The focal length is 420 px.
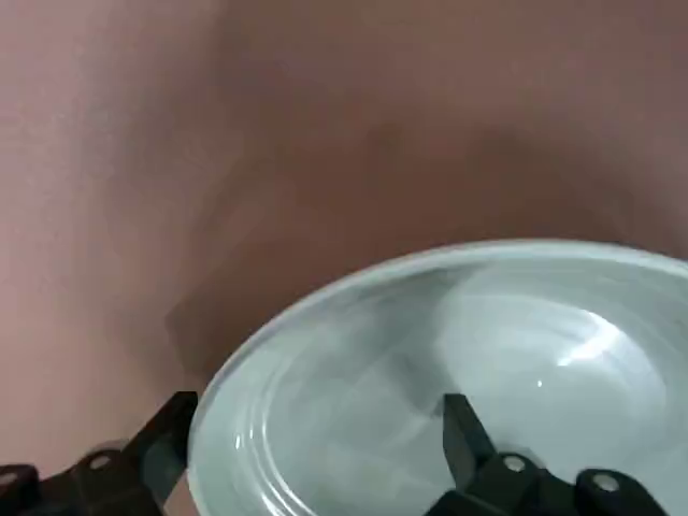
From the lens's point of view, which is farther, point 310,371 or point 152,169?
point 310,371

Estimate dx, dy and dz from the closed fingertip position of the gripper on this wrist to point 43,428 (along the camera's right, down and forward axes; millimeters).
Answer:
(-118, 18, 17)

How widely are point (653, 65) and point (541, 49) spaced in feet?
0.087

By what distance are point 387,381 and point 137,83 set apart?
0.378 feet

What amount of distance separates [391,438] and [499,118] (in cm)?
11.2

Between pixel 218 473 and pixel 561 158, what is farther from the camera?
pixel 218 473

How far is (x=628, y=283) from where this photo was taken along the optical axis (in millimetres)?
112

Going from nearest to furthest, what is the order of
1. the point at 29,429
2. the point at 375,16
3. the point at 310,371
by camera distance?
the point at 375,16 → the point at 310,371 → the point at 29,429

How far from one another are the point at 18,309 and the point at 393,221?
0.132 meters

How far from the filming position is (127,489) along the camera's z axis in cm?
8.0

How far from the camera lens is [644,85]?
100mm

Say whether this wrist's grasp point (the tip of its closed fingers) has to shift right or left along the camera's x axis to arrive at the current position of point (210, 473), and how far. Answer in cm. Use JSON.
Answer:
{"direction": "left", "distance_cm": 3.7}

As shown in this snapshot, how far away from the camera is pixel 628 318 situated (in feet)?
0.402

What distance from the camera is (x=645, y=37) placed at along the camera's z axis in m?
0.096

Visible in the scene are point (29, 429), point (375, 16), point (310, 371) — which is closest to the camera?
point (375, 16)

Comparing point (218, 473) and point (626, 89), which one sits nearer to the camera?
point (626, 89)

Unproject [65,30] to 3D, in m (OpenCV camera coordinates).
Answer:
(-0.069, -0.058, 0.102)

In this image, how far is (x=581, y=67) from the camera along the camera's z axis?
0.099m

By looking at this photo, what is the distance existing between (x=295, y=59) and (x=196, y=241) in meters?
0.060

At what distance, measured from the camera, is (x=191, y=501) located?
0.594ft

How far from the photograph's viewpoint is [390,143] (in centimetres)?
11.1

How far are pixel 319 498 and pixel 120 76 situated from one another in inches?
6.11

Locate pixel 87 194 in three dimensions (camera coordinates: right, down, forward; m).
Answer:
(-0.076, -0.021, 0.122)

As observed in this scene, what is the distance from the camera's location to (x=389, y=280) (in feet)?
0.382

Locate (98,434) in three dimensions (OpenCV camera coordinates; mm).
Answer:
(-104, 72, 173)

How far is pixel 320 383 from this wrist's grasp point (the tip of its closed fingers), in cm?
1.9

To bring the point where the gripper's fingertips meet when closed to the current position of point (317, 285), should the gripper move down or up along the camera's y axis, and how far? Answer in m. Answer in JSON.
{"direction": "up", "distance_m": 0.044}
